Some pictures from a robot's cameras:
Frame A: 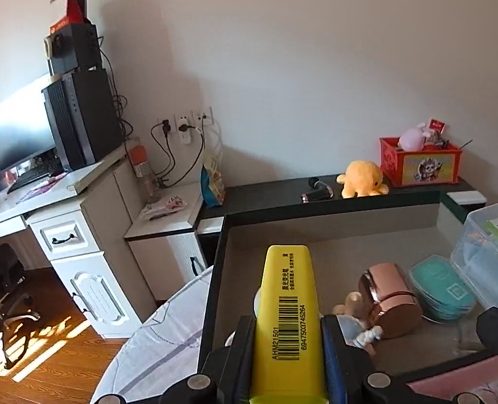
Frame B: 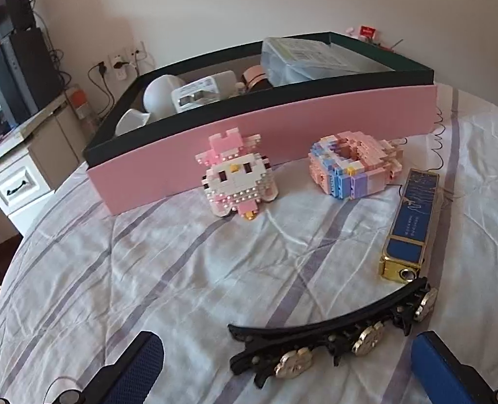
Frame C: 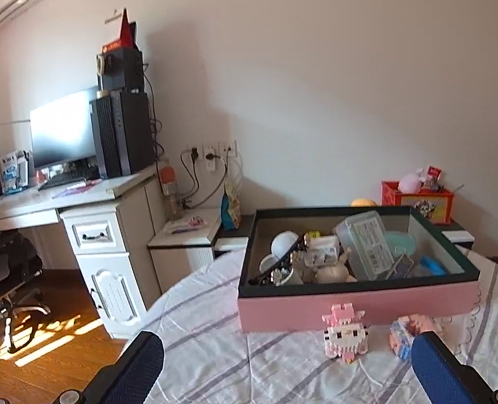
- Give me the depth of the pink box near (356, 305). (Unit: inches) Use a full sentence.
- The image puts the pink box near (356, 305) at a depth of 11.2 inches.
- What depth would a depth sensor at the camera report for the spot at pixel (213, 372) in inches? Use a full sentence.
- The spot at pixel (213, 372) appears at a camera distance of 9.9 inches.
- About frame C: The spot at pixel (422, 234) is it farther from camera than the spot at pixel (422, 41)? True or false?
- False.
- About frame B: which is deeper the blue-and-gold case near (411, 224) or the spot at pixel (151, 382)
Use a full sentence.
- Between the spot at pixel (151, 382) and the blue-and-gold case near (411, 224), the one that lies farther from the camera is the blue-and-gold case near (411, 224).
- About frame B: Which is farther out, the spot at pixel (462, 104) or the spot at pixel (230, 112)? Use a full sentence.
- Between the spot at pixel (230, 112) and the spot at pixel (462, 104), the one that lies farther from the camera is the spot at pixel (462, 104).
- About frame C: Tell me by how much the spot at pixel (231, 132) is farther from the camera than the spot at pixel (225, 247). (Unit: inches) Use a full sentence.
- Subtracting the depth of the spot at pixel (225, 247) from that of the spot at pixel (231, 132) gives 9.2 inches.
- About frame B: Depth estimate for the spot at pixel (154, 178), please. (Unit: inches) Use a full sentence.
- The camera depth at the spot at pixel (154, 178) is 8.5 inches.
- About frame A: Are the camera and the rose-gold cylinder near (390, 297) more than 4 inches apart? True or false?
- True.
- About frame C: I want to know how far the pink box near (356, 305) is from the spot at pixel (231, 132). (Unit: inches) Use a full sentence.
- The straight-line distance between the pink box near (356, 305) and the spot at pixel (231, 132) is 50.7 inches.
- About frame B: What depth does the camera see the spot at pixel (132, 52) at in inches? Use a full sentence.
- The spot at pixel (132, 52) has a depth from the camera of 46.7 inches.
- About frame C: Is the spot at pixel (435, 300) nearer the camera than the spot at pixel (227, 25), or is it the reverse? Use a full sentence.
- Of the spot at pixel (435, 300) and the spot at pixel (227, 25), the lower depth value goes to the spot at pixel (435, 300).
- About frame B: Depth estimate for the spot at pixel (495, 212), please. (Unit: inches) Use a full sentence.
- The estimated depth of the spot at pixel (495, 212) from the camera is 5.5 inches.
